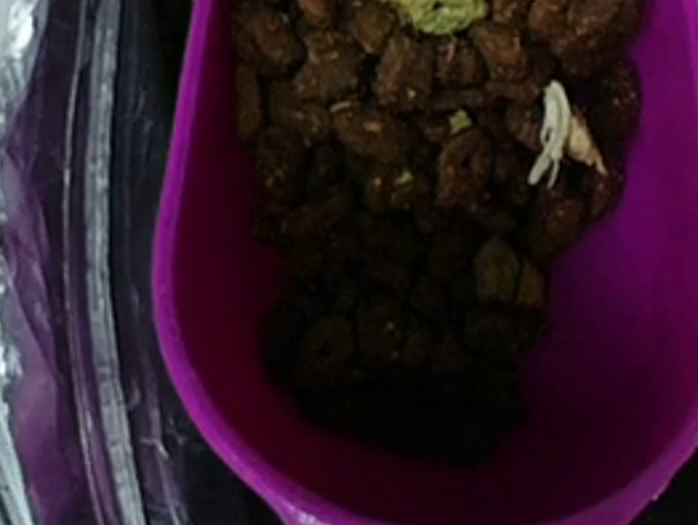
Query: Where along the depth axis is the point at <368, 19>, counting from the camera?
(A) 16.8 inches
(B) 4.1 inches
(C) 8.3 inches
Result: (B) 4.1 inches
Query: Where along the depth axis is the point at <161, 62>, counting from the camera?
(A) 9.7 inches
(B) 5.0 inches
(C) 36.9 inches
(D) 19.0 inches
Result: (B) 5.0 inches
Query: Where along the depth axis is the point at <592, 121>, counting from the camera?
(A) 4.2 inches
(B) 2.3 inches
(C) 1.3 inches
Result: (A) 4.2 inches
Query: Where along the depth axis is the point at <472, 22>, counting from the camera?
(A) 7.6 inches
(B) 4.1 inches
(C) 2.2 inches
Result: (B) 4.1 inches
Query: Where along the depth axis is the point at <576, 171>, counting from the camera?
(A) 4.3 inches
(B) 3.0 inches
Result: (A) 4.3 inches
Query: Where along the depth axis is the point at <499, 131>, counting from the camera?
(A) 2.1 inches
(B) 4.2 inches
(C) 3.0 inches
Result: (B) 4.2 inches
